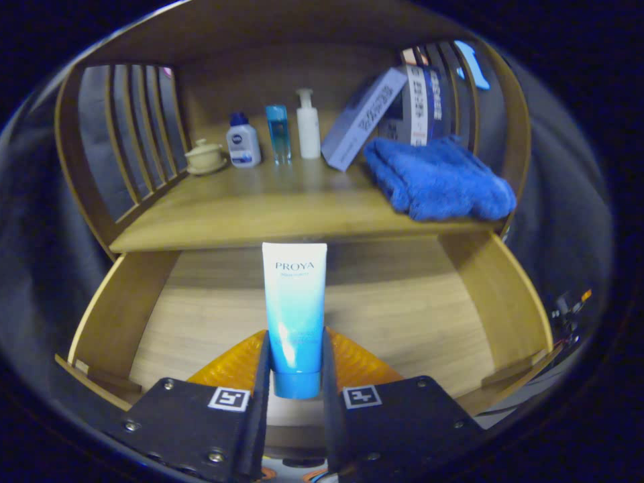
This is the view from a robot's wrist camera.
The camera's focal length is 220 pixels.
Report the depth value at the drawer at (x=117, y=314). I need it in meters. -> Its depth is about 0.173 m.
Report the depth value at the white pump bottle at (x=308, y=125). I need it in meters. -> Its depth is about 0.389 m.
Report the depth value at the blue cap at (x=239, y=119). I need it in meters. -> Its depth is about 0.332 m.
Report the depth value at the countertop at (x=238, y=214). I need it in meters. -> Its depth is about 0.247 m.
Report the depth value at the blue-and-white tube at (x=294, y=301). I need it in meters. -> Its depth is about 0.119 m.
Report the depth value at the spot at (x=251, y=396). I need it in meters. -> Its depth is about 0.059 m.
